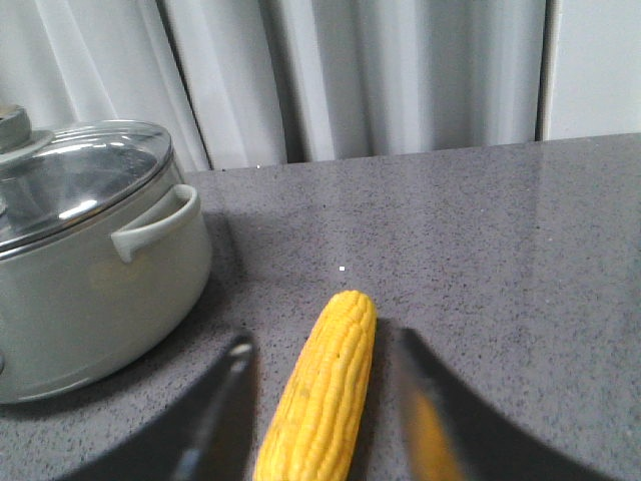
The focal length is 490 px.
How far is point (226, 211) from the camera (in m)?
0.593
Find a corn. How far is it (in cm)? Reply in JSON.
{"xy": [326, 396], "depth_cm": 28.6}
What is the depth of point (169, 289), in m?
0.381
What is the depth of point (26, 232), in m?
0.304
